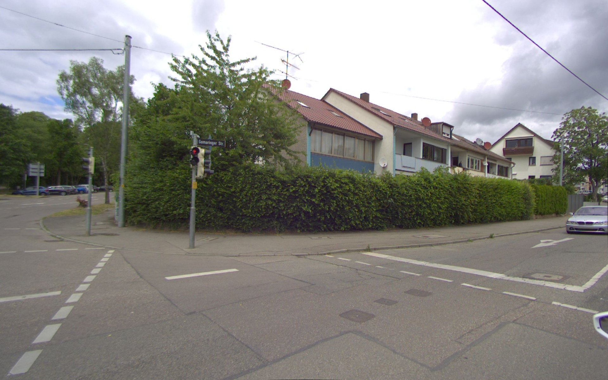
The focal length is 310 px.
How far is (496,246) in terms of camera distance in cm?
1041

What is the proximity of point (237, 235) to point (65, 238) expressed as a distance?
6025 mm

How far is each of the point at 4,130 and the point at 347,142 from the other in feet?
154

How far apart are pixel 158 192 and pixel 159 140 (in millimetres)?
2222

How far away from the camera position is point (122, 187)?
15384mm

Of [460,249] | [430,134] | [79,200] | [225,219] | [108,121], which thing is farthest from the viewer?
[108,121]

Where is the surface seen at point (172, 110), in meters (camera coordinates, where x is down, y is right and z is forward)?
(-3.48, -5.97, 13.88)

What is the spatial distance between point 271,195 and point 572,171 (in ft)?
148

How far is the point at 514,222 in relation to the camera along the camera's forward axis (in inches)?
738

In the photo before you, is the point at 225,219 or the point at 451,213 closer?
the point at 225,219

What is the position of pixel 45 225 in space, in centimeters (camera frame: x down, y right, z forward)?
(145, -1175, 1404)

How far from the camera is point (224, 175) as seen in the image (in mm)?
12667

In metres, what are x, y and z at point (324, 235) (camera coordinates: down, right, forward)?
(1.64, 0.72, 12.37)

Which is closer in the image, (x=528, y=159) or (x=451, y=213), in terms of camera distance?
(x=451, y=213)

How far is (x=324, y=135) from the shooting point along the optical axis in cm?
2019

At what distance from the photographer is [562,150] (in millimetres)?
40857

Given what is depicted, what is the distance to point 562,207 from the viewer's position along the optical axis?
28.6m

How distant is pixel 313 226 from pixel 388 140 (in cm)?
1147

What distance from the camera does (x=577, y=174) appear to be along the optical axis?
41.2 m

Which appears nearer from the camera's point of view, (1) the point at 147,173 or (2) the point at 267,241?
(2) the point at 267,241

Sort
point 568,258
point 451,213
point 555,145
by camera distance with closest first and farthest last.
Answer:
point 568,258 → point 451,213 → point 555,145

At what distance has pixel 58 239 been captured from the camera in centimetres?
1063

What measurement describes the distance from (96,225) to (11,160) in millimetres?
38897
